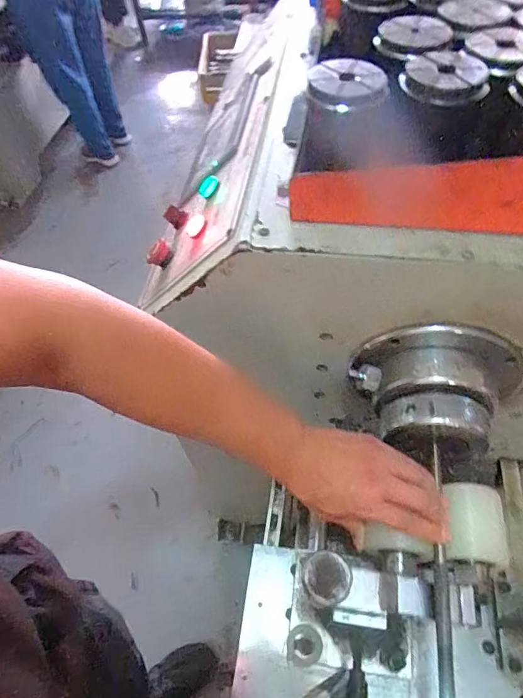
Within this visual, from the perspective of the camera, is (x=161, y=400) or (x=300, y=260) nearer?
(x=161, y=400)

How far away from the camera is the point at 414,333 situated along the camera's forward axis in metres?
0.499

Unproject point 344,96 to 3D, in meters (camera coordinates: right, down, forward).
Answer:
(0.070, -0.213, 0.392)

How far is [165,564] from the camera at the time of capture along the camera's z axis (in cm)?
131.5

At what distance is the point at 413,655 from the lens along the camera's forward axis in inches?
20.83

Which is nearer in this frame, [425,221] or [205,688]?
[425,221]

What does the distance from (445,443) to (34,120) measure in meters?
2.351

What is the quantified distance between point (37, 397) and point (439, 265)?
151.2 cm

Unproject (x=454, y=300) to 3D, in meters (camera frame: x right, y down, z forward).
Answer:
(0.191, -0.048, 0.458)

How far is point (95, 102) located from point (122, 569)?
6.754 feet

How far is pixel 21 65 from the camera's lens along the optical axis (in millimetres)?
1914

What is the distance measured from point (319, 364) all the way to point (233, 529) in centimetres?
89.6

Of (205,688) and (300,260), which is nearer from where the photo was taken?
(300,260)

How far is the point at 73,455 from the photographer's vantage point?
1.537 metres

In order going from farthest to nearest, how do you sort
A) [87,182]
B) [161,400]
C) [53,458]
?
1. [87,182]
2. [53,458]
3. [161,400]

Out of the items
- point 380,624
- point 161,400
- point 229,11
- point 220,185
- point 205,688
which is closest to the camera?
point 161,400

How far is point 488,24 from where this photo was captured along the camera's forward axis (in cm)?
44.9

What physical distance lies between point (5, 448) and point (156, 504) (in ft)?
1.816

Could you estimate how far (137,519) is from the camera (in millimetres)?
1414

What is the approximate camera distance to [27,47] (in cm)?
196.1

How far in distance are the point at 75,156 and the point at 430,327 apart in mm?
2279

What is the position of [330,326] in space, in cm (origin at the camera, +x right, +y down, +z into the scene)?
(7.8, -2.6, 52.3)

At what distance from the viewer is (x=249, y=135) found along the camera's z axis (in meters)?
0.606
